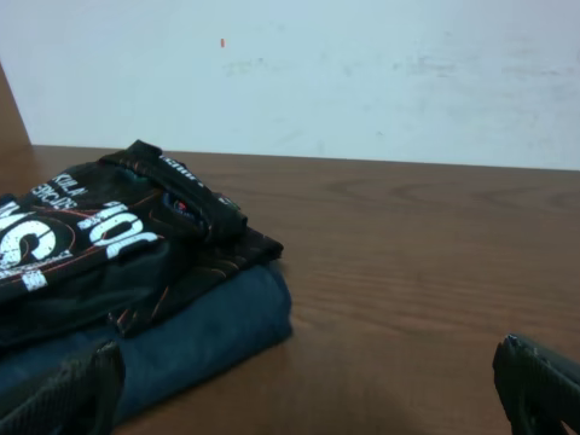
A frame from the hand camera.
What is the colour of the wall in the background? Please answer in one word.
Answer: White
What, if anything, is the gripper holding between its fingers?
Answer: Nothing
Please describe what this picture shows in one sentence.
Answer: A black printed garment lies on top of a folded dark blue cloth on a brown wooden surface, with a white wall behind and dark gripper fingers at the lower corners.
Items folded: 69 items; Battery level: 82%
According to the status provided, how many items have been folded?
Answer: 69 items
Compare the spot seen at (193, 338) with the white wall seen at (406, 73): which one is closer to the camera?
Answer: spot seen at (193, 338)
